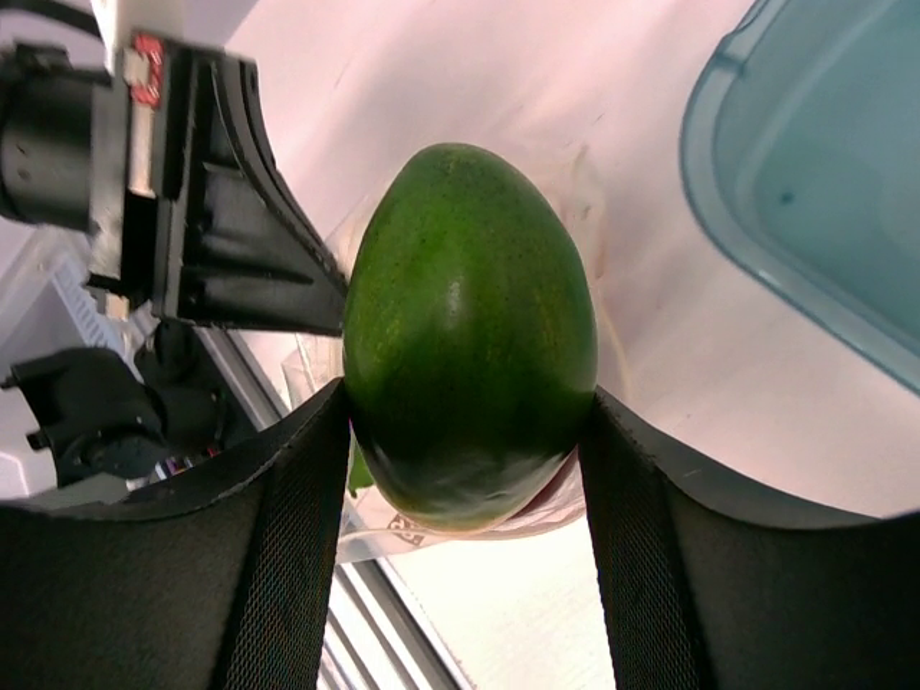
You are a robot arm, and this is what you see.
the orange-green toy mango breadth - 62 mm
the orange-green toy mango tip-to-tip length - 99 mm
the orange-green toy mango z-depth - 116 mm
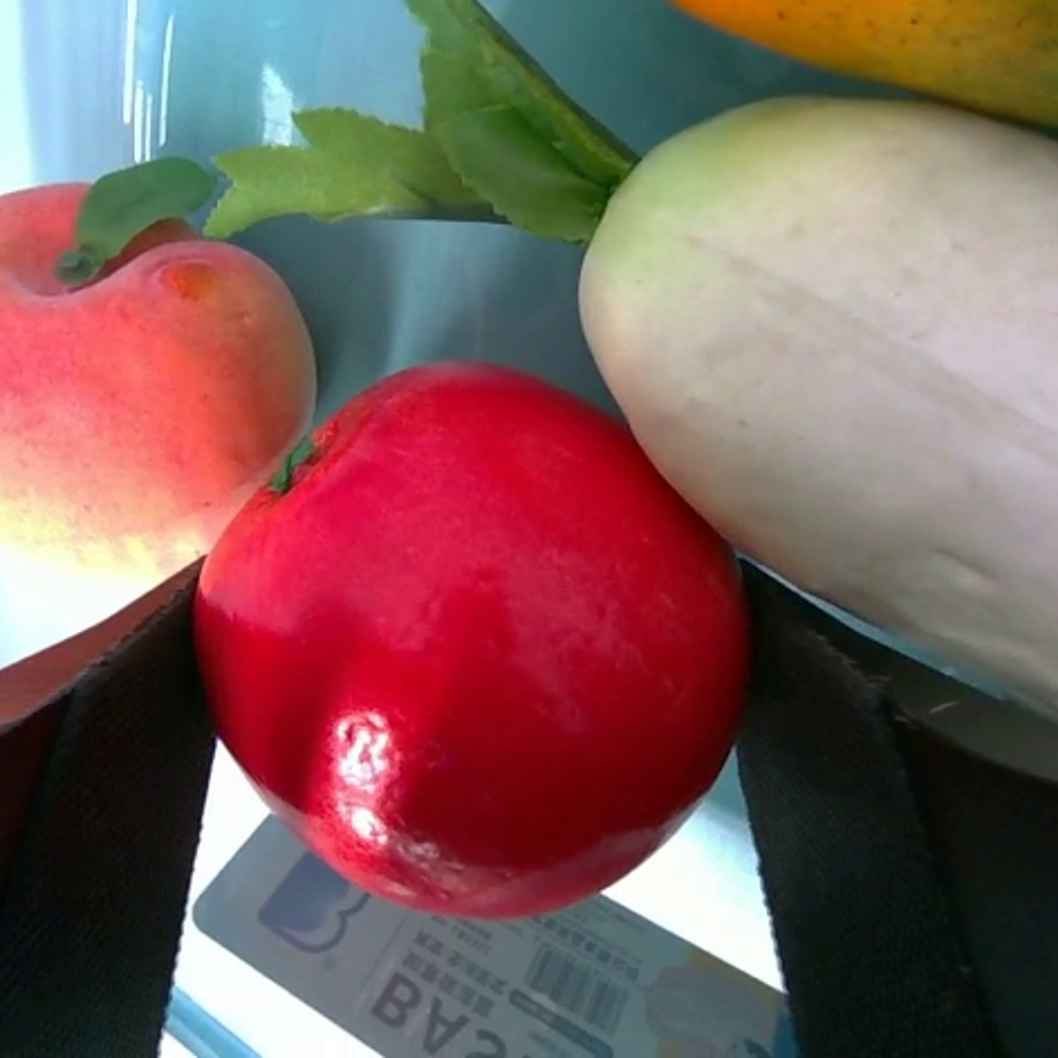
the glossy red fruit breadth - 67 mm
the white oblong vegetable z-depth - 86 mm
